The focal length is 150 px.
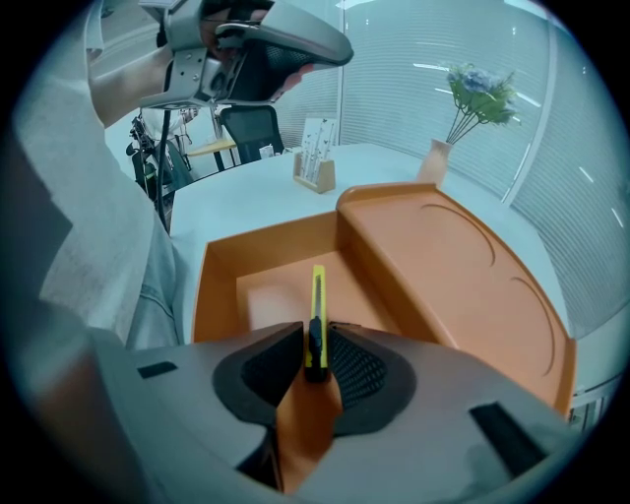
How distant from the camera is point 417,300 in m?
0.07

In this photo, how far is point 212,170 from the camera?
9.577 feet

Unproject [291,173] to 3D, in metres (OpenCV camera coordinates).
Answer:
(-0.065, -0.208, 0.381)

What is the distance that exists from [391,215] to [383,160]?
0.53 metres

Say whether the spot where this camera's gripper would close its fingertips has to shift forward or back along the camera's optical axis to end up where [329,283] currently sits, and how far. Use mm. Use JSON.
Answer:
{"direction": "forward", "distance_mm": 39}

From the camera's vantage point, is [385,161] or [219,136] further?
[219,136]

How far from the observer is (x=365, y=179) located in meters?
0.35

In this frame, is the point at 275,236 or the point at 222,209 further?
the point at 222,209

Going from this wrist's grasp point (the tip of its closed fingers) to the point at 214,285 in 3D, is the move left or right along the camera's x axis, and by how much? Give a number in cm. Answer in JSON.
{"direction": "left", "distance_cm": 7.4}

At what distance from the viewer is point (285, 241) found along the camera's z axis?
139 mm

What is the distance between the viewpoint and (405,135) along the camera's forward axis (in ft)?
2.04

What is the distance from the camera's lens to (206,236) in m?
0.21

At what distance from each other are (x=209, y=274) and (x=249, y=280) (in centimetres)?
5.4

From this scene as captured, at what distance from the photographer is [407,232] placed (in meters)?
0.10

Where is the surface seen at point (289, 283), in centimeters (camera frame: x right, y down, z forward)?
(-2.6, 3.6, 14.8)

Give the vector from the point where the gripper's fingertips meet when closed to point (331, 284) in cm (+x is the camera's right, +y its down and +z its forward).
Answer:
(2.3, -1.7, 3.8)

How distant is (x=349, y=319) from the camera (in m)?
0.12

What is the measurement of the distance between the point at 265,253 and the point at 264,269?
0.96 inches

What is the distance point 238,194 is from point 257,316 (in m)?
0.29

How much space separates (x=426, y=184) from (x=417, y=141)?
0.78 m

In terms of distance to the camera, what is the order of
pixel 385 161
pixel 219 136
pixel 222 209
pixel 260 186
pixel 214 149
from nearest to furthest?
pixel 222 209
pixel 260 186
pixel 385 161
pixel 214 149
pixel 219 136

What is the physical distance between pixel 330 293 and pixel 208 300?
10.3 cm

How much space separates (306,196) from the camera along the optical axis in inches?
11.39

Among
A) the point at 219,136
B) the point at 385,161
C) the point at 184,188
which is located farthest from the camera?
the point at 219,136

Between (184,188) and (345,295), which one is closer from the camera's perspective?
(345,295)

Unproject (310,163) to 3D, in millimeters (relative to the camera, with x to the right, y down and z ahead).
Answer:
(-10, -183, 293)

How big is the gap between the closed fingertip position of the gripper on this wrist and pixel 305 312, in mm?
21
